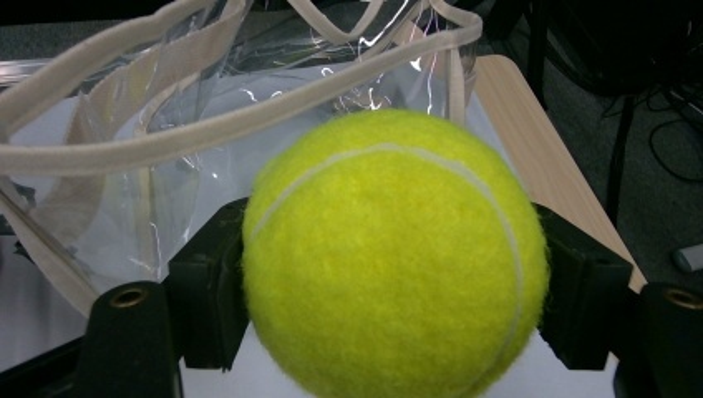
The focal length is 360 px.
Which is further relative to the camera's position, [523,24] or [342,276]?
[523,24]

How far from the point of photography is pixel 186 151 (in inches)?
4.63

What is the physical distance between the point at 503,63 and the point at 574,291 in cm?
47.6

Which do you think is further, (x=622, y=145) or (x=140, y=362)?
(x=622, y=145)

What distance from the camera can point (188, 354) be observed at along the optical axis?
0.233 ft

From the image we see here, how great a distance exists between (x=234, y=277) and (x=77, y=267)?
123 mm

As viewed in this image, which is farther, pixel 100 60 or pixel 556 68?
pixel 556 68

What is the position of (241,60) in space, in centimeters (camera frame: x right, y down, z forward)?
(-11.4, -14.3, 37.2)

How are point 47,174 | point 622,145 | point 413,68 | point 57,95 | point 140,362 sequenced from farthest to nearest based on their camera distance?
point 622,145, point 413,68, point 57,95, point 47,174, point 140,362

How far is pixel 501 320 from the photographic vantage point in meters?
0.065

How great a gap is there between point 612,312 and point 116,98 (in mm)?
217

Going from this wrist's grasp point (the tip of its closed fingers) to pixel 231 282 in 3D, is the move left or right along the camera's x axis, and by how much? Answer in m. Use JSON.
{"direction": "left", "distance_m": 0.033}

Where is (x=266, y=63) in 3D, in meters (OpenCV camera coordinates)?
(-0.088, -0.140, 0.375)

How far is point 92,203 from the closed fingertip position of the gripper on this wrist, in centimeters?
12.5

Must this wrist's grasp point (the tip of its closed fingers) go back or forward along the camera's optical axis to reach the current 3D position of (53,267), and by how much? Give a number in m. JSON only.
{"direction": "forward", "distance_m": 0.033}

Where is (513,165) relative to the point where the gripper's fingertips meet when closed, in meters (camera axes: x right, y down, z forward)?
(0.171, -0.044, 0.286)

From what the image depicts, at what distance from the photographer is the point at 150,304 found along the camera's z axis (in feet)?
0.202

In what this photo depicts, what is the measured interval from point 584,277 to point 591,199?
402 mm

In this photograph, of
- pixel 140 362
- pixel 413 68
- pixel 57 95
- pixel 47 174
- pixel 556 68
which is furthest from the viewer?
pixel 556 68

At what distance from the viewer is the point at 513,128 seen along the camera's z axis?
43.0 centimetres

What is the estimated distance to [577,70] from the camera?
1.401 metres

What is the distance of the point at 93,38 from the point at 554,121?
145.1cm

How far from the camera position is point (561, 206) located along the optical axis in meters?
0.394

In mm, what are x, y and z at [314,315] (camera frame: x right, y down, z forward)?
(-7, 22, 66)

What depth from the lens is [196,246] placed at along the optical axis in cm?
7.3

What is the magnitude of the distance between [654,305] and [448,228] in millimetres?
37

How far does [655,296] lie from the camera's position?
63 mm
